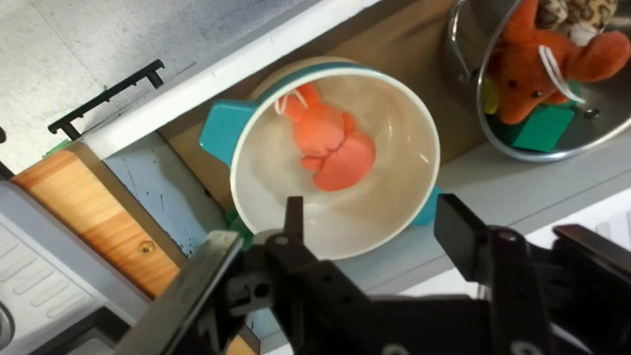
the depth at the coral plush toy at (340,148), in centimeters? 22.0 centimeters
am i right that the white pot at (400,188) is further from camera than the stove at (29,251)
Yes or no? yes
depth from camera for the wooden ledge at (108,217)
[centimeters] 17.5 centimeters
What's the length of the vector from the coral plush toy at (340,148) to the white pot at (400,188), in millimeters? 52 millimeters
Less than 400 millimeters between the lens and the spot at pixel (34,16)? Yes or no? no
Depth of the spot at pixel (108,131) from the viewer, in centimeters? 17.3 centimeters
